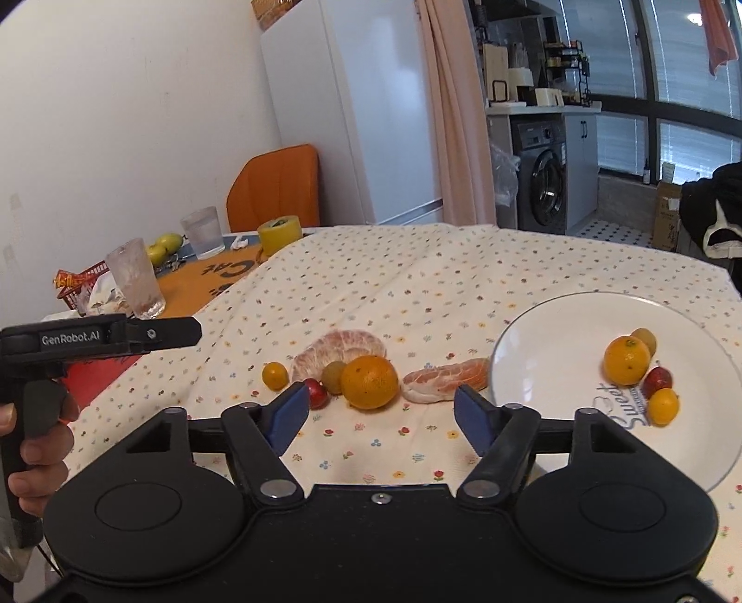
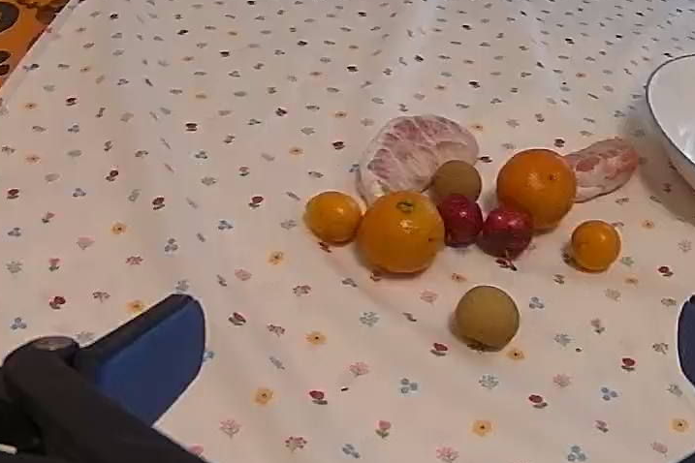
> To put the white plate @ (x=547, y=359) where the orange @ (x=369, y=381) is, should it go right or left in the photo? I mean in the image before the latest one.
Left.
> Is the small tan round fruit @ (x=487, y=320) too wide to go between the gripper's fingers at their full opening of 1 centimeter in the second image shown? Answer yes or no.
Yes.
